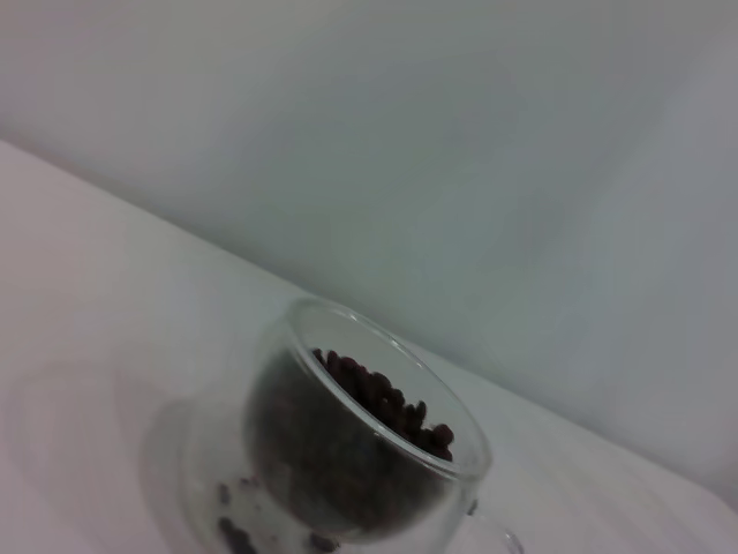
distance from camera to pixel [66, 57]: 398 mm
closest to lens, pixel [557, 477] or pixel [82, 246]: pixel [82, 246]
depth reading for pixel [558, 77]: 512 mm
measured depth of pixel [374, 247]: 540 mm
